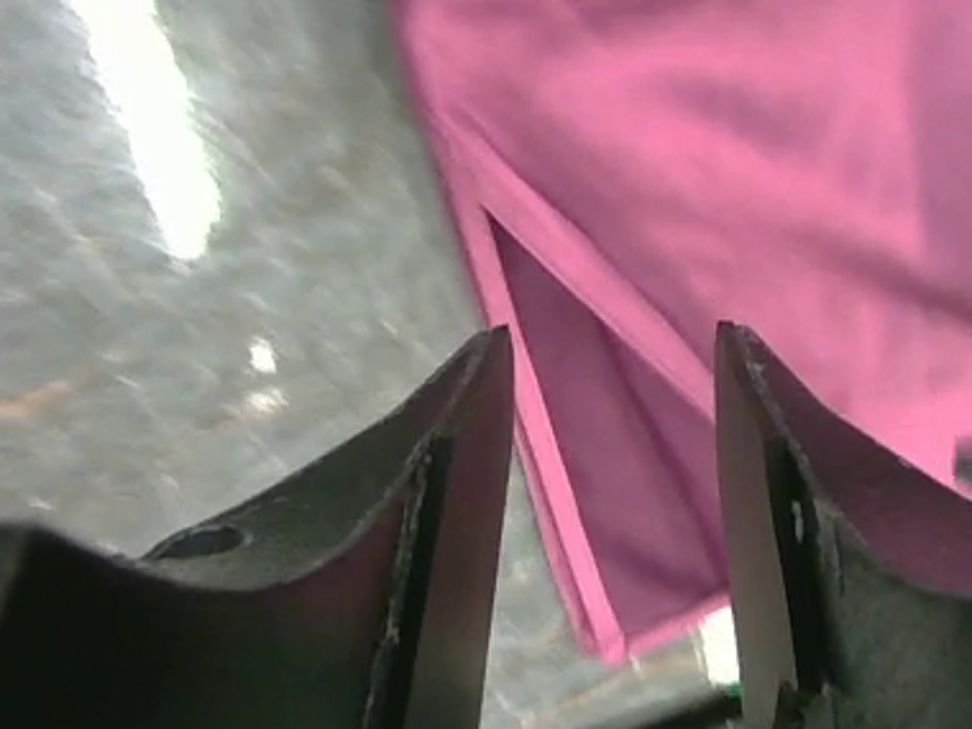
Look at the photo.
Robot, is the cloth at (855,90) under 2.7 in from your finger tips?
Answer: Nope.
